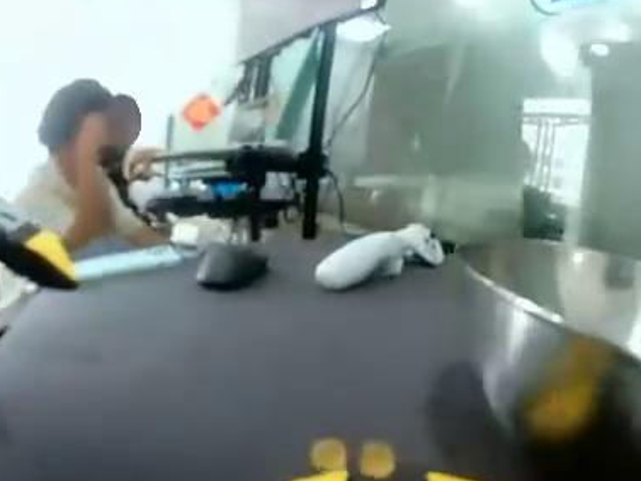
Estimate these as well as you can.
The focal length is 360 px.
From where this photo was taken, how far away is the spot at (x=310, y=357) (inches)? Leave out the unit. 8.6
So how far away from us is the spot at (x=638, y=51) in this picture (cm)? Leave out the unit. 31.9
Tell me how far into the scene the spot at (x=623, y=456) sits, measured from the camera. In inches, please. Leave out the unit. 2.1
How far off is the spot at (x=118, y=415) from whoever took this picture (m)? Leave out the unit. 0.148
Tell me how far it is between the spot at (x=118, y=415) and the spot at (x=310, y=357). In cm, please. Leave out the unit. 12.5
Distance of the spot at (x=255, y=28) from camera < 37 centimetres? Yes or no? No
